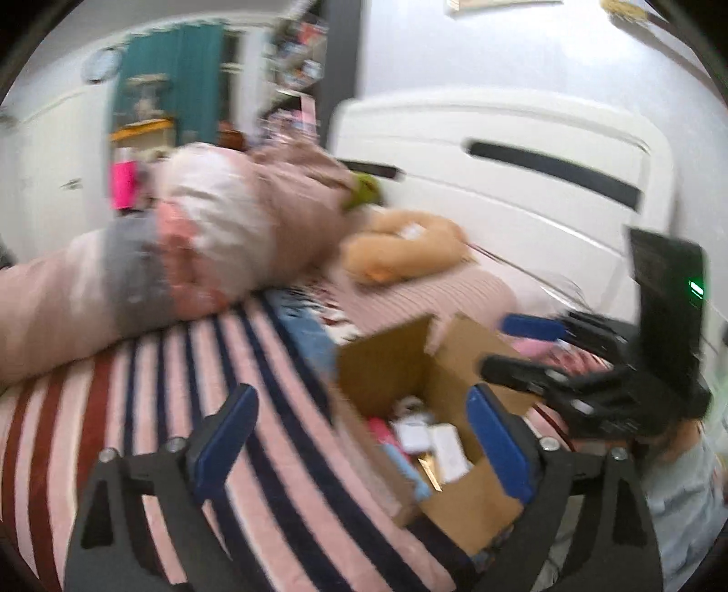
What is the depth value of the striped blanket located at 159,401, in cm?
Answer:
~36.6 centimeters
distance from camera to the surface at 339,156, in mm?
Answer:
~1290 millimeters
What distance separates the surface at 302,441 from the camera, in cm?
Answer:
~35.0 centimeters
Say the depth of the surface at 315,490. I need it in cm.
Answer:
~28.9 centimeters
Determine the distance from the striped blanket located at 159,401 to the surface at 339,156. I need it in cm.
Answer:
~133.7 centimeters
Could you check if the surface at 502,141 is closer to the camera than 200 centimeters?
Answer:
Yes
